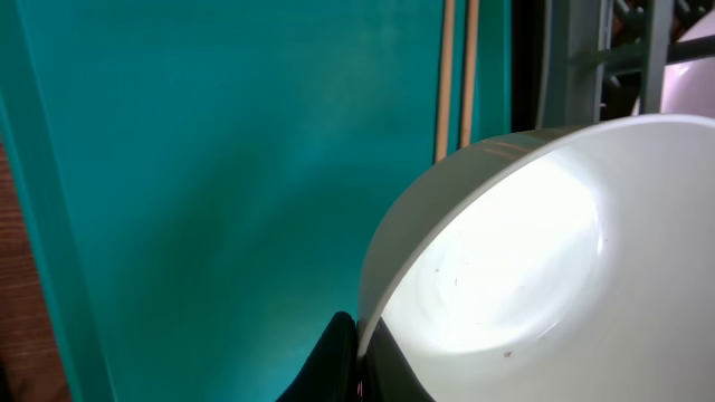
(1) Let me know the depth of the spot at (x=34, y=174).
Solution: 20.2 cm
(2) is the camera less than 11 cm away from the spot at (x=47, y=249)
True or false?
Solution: false
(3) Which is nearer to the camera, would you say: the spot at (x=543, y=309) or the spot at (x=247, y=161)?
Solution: the spot at (x=543, y=309)
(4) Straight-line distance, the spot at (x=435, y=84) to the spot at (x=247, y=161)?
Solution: 13.6 cm
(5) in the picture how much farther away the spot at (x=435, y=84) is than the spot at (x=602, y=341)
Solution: 11.9 cm
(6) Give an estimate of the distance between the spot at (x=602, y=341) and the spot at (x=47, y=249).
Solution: 28.0 cm
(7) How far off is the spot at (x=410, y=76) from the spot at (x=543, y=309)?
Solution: 16.9 cm
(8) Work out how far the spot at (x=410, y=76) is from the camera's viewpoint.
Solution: 24.3 cm
